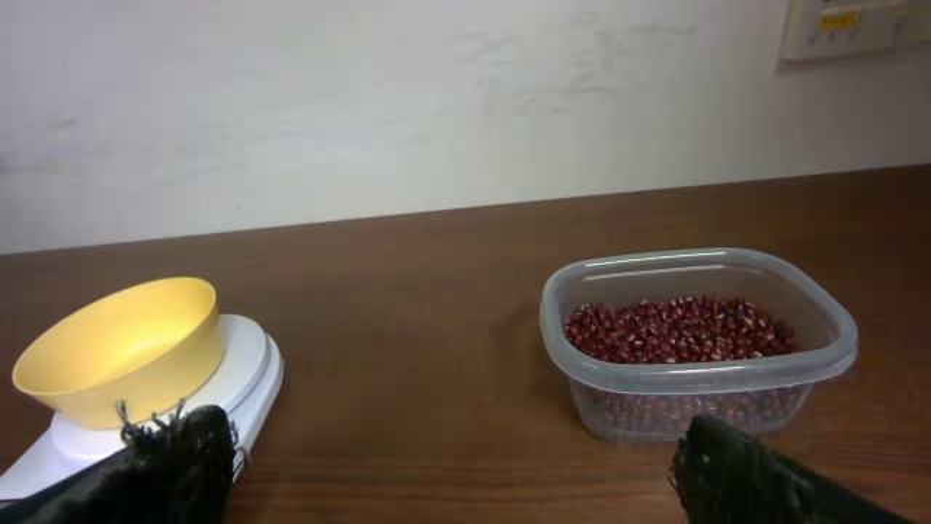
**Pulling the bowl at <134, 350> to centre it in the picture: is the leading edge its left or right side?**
right

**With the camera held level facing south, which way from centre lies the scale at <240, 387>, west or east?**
east

